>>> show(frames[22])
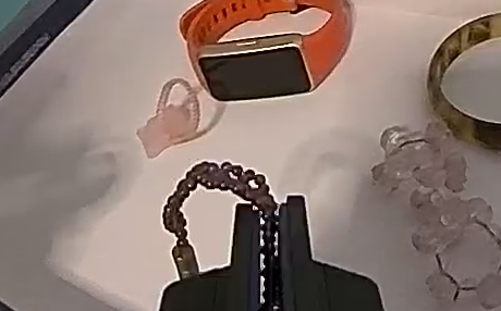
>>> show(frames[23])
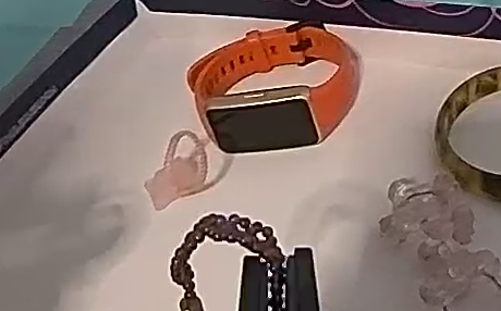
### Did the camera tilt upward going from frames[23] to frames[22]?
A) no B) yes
A) no

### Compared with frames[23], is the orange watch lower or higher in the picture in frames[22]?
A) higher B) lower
A) higher

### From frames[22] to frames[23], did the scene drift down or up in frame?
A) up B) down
B) down

